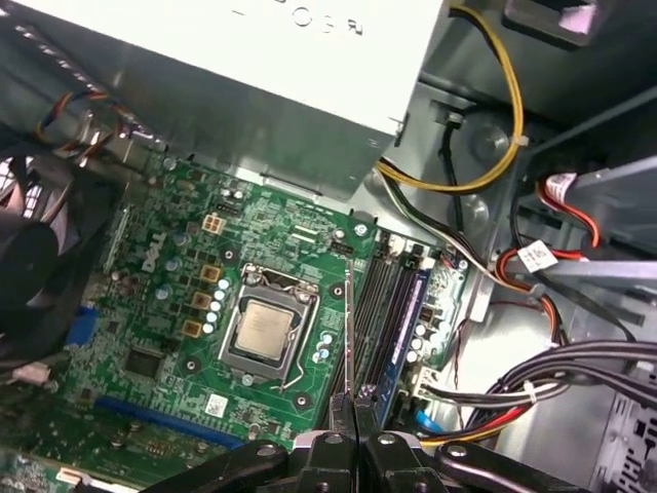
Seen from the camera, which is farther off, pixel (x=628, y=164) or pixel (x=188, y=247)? pixel (x=188, y=247)
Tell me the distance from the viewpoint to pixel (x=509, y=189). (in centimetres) 28.3
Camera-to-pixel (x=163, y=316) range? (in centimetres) 26.0
